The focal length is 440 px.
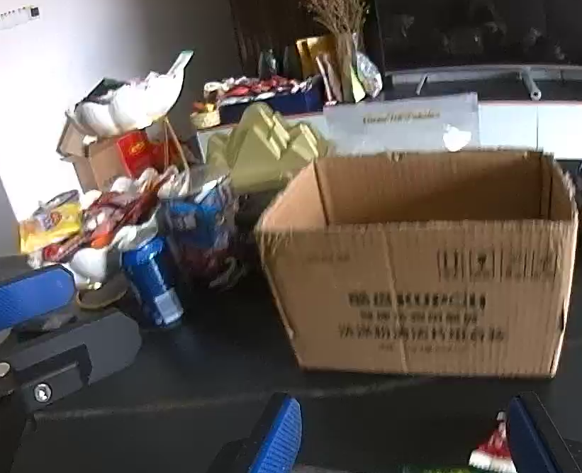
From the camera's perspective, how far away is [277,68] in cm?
182.0

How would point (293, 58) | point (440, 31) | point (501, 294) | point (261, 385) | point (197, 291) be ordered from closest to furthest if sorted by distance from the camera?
point (501, 294) → point (261, 385) → point (197, 291) → point (440, 31) → point (293, 58)

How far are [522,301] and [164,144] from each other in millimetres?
2854

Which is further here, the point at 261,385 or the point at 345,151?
the point at 345,151

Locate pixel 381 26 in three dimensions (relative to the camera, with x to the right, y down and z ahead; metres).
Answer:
(0.303, -0.823, 1.541)

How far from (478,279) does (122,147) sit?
8.278 feet

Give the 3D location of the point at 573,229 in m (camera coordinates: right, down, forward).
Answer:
(0.177, -0.008, 0.235)

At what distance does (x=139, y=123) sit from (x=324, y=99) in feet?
3.59

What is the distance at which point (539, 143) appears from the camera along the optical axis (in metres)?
1.26

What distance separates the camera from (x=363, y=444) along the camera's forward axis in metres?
0.31

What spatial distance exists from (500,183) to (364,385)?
0.23 metres

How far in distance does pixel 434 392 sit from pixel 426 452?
61 millimetres

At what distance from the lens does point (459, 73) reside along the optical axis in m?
1.52

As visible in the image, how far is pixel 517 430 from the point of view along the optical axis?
0.307 ft

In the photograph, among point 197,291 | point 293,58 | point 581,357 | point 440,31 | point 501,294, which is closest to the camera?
point 501,294

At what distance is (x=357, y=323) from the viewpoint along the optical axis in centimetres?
34.1

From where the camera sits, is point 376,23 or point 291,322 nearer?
point 291,322

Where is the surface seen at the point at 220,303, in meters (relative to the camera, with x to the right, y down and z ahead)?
(-0.089, 0.081, 0.539)

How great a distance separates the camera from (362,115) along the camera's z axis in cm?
55.6

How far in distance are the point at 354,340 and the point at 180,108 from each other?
10.320 ft

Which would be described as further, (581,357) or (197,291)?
(197,291)

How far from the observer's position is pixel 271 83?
5.405 ft

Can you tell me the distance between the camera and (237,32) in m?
1.87
